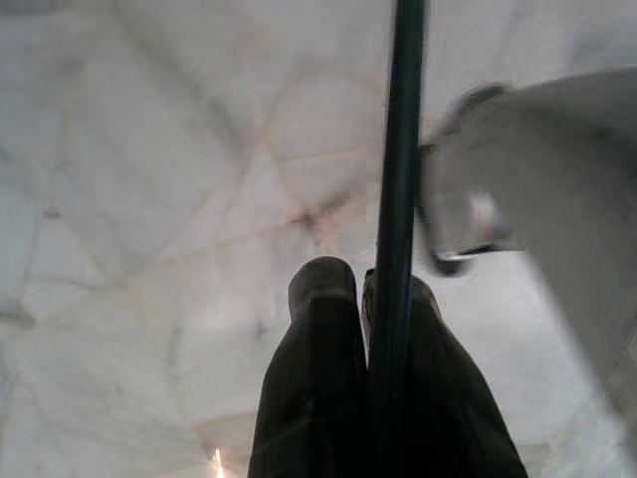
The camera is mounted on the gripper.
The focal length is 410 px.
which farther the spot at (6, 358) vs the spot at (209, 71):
The spot at (6, 358)
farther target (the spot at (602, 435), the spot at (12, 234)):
The spot at (12, 234)
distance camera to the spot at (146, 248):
711 millimetres
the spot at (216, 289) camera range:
708 millimetres
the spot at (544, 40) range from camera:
526 millimetres
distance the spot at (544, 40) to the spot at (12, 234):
965 millimetres
